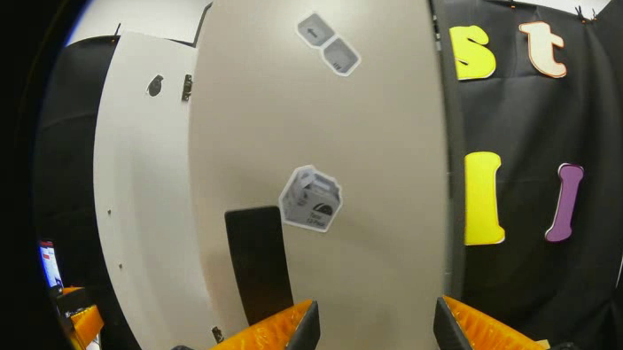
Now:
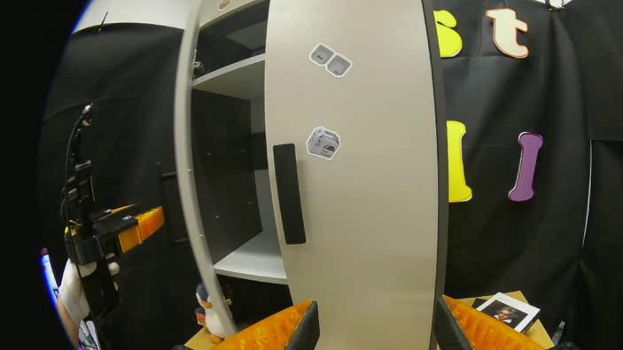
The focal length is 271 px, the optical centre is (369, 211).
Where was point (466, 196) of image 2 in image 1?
[498, 237]
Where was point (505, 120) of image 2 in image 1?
[543, 150]
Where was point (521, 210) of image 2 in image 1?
[557, 251]
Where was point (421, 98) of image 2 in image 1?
[432, 126]
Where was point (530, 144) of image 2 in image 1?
[570, 177]
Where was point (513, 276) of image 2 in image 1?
[541, 322]
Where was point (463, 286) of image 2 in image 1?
hidden
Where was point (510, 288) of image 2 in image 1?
[537, 334]
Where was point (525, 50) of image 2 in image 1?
[562, 69]
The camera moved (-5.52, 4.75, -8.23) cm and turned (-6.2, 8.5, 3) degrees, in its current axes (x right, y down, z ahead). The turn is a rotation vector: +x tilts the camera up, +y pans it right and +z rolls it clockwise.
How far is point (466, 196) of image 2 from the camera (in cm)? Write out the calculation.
Same point in image 1: (498, 237)
Lens distortion: too large to triangulate
Depth by eye ≈ 93.4 cm
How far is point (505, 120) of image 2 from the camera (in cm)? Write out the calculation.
Same point in image 1: (543, 150)
Lens distortion: too large to triangulate
Depth by eye ≈ 83.9 cm
